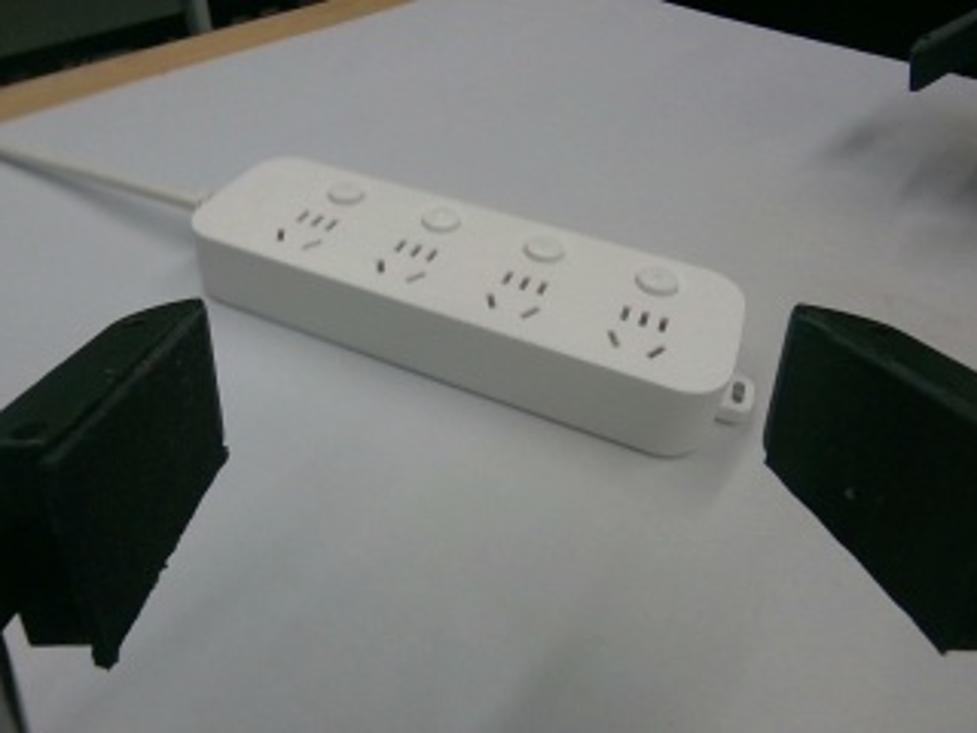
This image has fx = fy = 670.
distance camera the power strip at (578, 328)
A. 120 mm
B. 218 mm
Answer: B.
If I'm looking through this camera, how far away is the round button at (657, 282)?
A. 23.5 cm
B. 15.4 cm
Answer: A.
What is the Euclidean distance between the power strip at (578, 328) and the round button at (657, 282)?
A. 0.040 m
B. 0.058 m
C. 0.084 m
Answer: A.
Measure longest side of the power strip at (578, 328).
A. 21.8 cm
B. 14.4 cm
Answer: A.
